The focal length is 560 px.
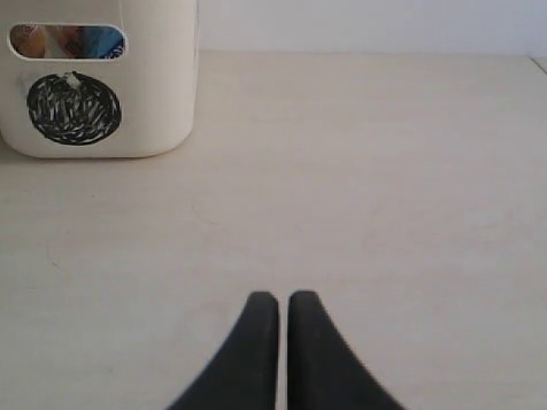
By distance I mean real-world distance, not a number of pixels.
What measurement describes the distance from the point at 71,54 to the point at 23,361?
0.903ft

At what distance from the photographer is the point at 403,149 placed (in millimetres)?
504

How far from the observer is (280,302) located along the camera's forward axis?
11.0 centimetres

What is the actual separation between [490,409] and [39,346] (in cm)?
25.0

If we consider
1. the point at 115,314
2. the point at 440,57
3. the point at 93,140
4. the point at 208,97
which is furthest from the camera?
the point at 440,57

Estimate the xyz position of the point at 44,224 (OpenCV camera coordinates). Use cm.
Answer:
(-16.3, 1.4, 41.3)

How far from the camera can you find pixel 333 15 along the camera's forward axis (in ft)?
2.085

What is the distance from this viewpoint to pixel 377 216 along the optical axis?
0.429 meters

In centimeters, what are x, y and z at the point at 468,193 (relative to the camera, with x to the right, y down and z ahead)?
(15.8, -0.9, 45.6)

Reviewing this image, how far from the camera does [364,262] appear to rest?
39.0cm

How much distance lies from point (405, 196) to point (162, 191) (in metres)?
0.192

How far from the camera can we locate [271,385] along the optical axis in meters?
0.085

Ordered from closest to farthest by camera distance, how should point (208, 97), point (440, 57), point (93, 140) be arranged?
point (93, 140)
point (208, 97)
point (440, 57)

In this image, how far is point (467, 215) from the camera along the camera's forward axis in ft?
1.421

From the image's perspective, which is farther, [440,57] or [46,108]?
[440,57]

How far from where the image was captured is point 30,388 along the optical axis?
1.018 ft

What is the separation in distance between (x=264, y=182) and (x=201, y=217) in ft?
0.217

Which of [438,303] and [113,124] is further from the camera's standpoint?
[113,124]

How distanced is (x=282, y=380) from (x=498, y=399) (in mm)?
249

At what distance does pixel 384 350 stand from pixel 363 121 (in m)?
0.269

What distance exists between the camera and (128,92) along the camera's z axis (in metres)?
0.431

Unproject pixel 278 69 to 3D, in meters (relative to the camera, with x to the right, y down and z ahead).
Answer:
(0.006, -0.152, 0.629)

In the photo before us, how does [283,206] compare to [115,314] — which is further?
[283,206]
